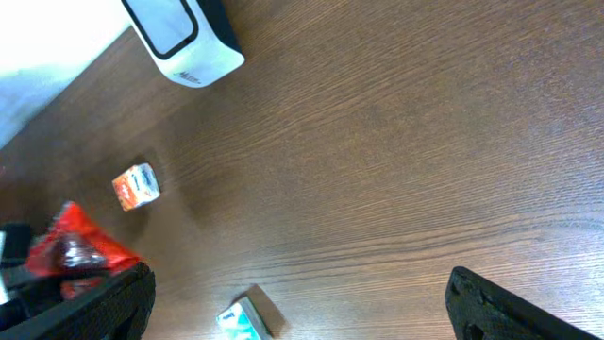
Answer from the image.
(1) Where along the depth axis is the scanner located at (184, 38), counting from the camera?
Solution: Depth: 32.5 centimeters.
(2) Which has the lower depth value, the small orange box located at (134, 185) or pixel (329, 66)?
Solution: Pixel (329, 66) is closest.
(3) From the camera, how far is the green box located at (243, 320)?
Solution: I'd say 40.5 centimeters.
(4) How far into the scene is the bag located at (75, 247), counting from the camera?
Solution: The camera is 35.5 centimeters from the bag located at (75, 247).
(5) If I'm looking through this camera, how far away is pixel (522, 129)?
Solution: Looks like 25.9 centimeters.
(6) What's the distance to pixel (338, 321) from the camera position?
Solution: The depth is 37.1 centimeters.
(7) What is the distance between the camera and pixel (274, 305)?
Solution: 41.2 centimeters or so.
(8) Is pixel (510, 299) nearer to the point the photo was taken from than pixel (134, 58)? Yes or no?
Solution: Yes.
